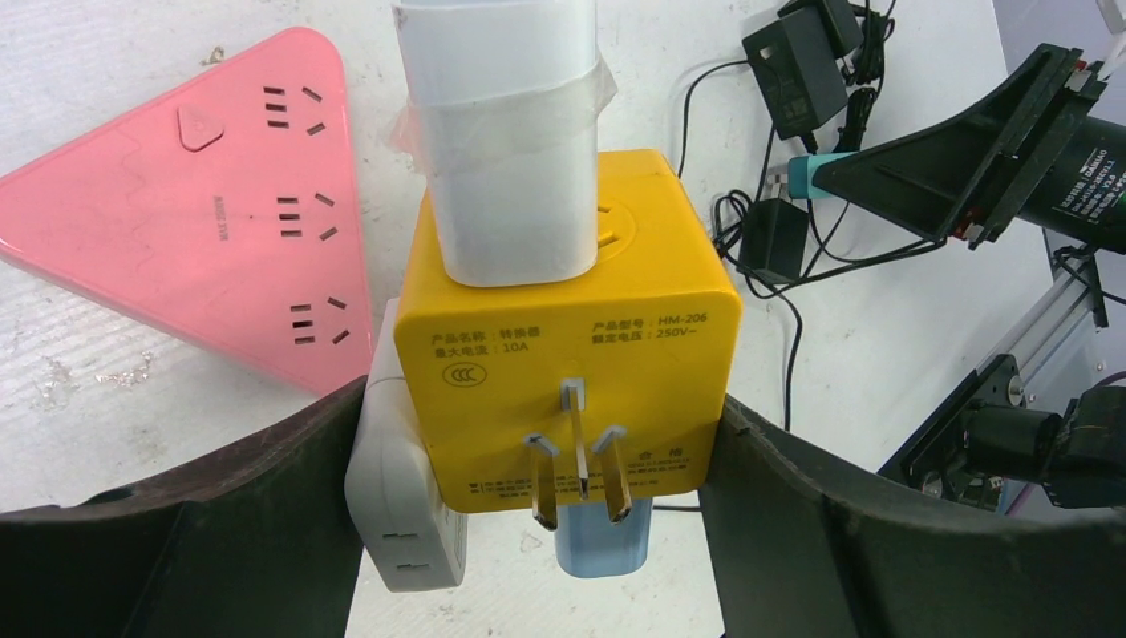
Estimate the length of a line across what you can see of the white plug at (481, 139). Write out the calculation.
Real span: about 2.5 cm
Edge pixels: (415, 150), (596, 122)
Apparent span = sqrt((596 - 415)^2 + (150 - 122)^2) = 183 px
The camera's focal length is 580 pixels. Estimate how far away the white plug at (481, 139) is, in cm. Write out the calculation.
Depth = focal length * real span / apparent span = 580 * 2.5 / 183 = 7.9 cm
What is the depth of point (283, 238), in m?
0.220
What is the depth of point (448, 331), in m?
0.092
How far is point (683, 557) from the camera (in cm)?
36.6
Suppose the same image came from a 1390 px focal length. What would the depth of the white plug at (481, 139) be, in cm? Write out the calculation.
Depth = focal length * real span / apparent span = 1390 * 2.5 / 183 = 19.0 cm
